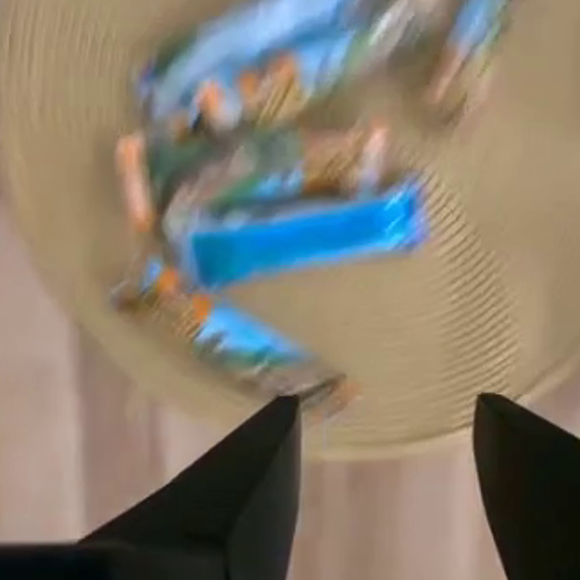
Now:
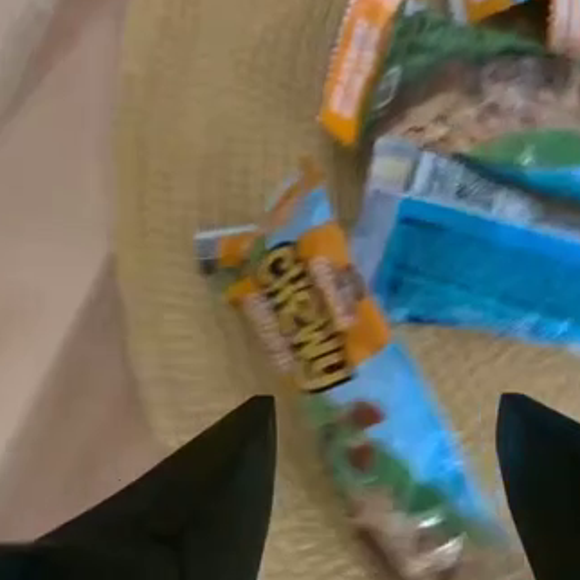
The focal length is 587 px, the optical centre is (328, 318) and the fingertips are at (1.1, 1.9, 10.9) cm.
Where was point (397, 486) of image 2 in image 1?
[243, 360]
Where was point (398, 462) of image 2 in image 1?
[239, 350]
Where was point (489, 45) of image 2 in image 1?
[190, 153]
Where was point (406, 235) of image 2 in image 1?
[201, 249]
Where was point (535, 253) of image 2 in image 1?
[255, 235]
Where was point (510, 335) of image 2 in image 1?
[269, 275]
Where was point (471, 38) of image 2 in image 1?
[180, 154]
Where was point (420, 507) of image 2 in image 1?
[257, 362]
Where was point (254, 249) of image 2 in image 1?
[135, 293]
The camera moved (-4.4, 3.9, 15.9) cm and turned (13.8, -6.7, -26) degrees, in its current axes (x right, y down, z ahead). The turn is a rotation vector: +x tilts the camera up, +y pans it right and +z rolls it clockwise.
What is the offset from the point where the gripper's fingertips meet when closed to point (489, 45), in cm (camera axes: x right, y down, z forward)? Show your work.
Same point in image 1: (190, 153)
Lens distortion: small
Without the rotation = (190, 153) rotated by (-13.8, 6.7, 26) degrees = (314, 270)
Shift in y = 270 − 45 = 225 px
Pixels from centre = 270 − 318 = -48 px
Depth = (focal length × move down − pixels from centre × move ahead) / shift = (587 × 3.9 − (-48) × 15.9) / 225 = (2289.3 − (-763.2)) / 225 = 3052.5 / 225 = 13.6 cm
Right of the camera = (x − centre x) × depth / focal length = (489 − 328) × 13.6 / 587 = 3.7 cm
Down from the camera = (y − centre y) × depth / focal length = (45 − 318) × 13.6 / 587 = -6.3 cm
Offset = (right, down, depth) − fingertips = (3.7, -6.3, 13.6) − (1.1, 1.9, 10.9) = (2.6, -8.2, 2.7) cm
Between the fingers? no
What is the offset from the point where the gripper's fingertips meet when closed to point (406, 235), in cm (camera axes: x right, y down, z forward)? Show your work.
Same point in image 1: (201, 249)
Lens distortion: small
Without the rotation = (201, 249) rotated by (-13.8, 6.7, 26) degrees = (281, 354)
Shift in x = 281 − 406 = -125 px
Pixels from centre = 281 − 328 = -47 px
Depth = (focal length × move right − pixels from centre × move ahead) / shift = (587 × (-4.4) − (-47) × 15.9) / (-125) = (-2582.8 − (-747.3)) / (-125) = -1835.5 / (-125) = 14.7 cm
Right of the camera = (x − centre x) × depth / focal length = (406 − 328) × 14.7 / 587 = 2.0 cm
Down from the camera = (y − centre y) × depth / focal length = (235 − 318) × 14.7 / 587 = -2.1 cm
Offset = (right, down, depth) − fingertips = (2.0, -2.1, 14.7) − (1.1, 1.9, 10.9) = (0.9, -4.0, 3.8) cm
Between the fingers? no
